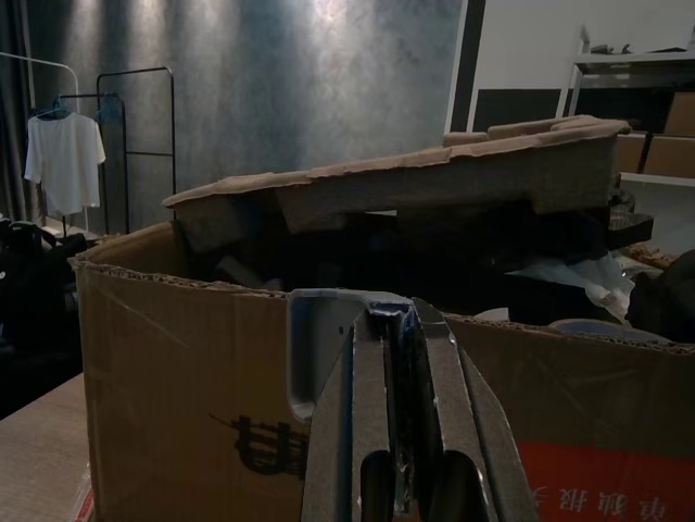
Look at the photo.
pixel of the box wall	x=185, y=370
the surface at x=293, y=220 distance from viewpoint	13 in
